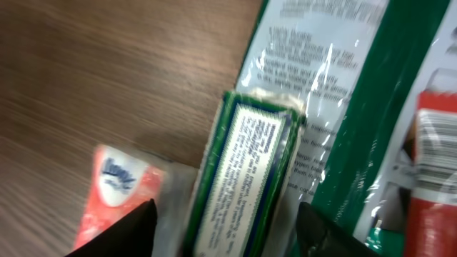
Reading the picture upward from its lower edge, which comes last, the flat green package or the red tube?
[A] the flat green package
[B] the red tube
Answer: [A]
To set a cup at the far left of the pair in the image, next to which object should it go, the red tube or the flat green package?
[A] the red tube
[B] the flat green package
Answer: [B]
If we want the orange Kleenex pack and the flat green package less likely to touch, which way should the flat green package be nudged sideways in the picture, left or right?
[A] right
[B] left
Answer: [A]
If the orange Kleenex pack got shoved toward the red tube, would it move to the right from the camera's view?
[A] yes
[B] no
Answer: [A]
